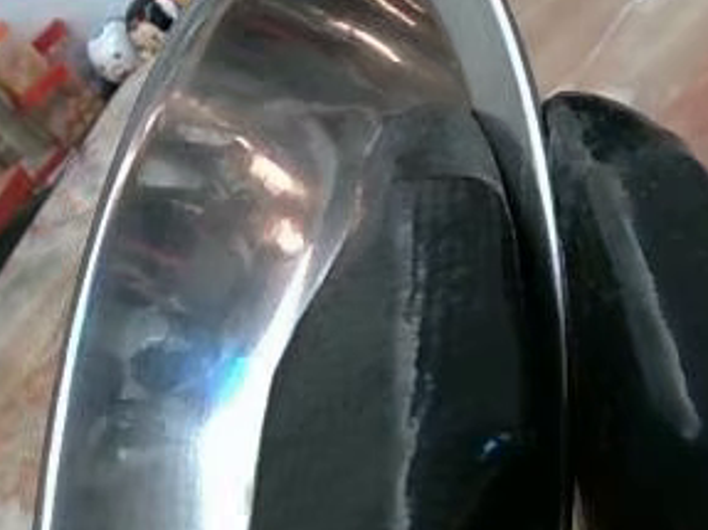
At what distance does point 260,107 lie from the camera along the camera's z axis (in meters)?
0.185

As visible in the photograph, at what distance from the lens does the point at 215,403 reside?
210 millimetres

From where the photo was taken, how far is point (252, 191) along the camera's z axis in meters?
0.198

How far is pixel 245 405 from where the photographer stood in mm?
208

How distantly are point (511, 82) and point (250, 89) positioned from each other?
0.327ft

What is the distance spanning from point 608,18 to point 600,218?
0.287 m

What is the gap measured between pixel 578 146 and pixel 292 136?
110 mm

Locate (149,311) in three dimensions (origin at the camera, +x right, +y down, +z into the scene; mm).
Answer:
(-43, 10, 214)

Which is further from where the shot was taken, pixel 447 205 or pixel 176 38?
pixel 176 38

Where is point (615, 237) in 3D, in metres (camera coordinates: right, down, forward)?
(0.019, -0.002, 0.071)

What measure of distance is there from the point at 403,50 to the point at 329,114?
1.30 inches

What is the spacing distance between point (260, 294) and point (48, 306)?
47.9 centimetres

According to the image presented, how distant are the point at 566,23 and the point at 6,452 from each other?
31.5 cm

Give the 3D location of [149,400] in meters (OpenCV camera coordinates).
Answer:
(-0.043, 0.029, 0.215)

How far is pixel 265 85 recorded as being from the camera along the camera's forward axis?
7.09 inches

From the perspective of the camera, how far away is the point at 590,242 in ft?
0.238

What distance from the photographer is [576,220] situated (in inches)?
2.95

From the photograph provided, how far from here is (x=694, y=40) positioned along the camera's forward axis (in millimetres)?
281

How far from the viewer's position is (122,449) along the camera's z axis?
0.705 feet
